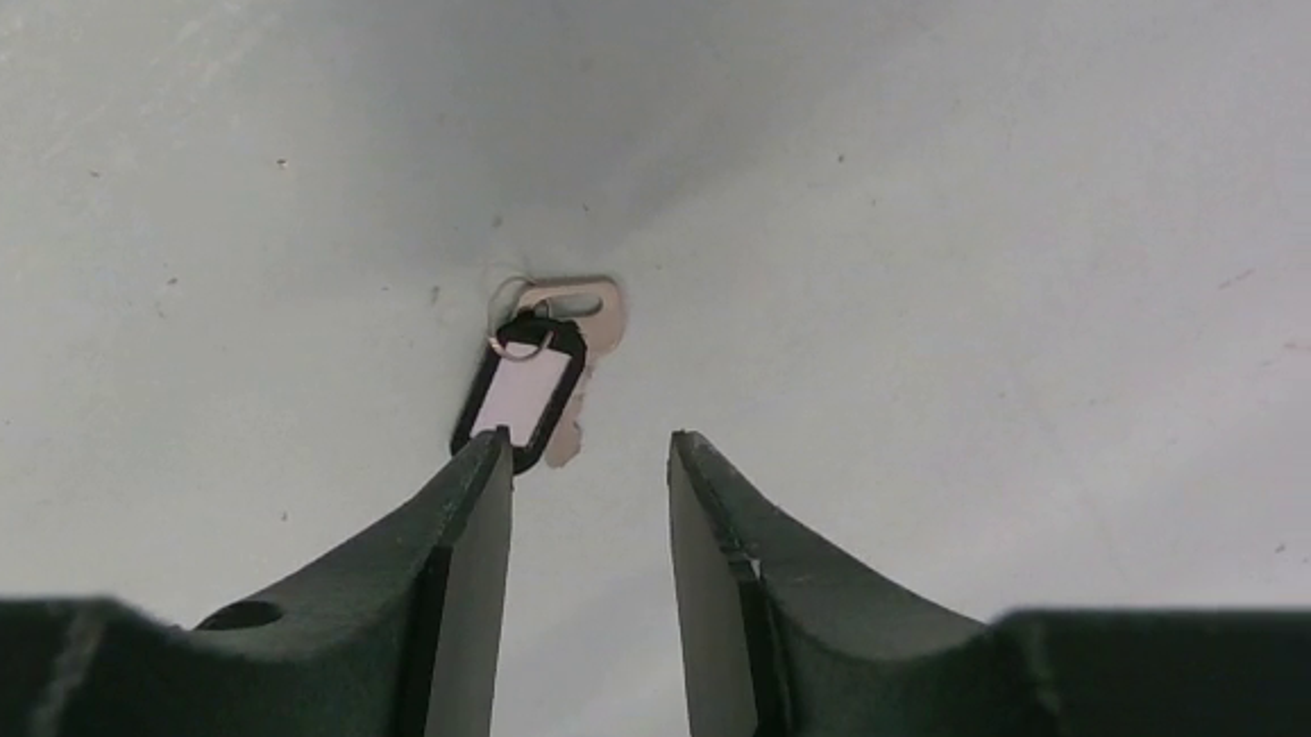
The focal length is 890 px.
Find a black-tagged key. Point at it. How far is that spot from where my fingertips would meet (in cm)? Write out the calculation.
Where the fingertips would meet: pixel (588, 442), depth ~ 14.9 cm
Black-tagged key: pixel (522, 391), depth ~ 20.1 cm
Forward = object depth - fingertip depth = 20.1 - 14.9 = 5.2 cm
Right of the fingertips ~ -1.5 cm
Down from the fingertips ~ -0.6 cm
Total distance = sqrt(forward**2 + right**2 + down**2) = sqrt(5.2**2 + (-1.5)**2 + (-0.6)**2) = 5.4 cm
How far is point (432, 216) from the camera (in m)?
0.173
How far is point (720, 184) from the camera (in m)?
0.182
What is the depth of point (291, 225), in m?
0.169
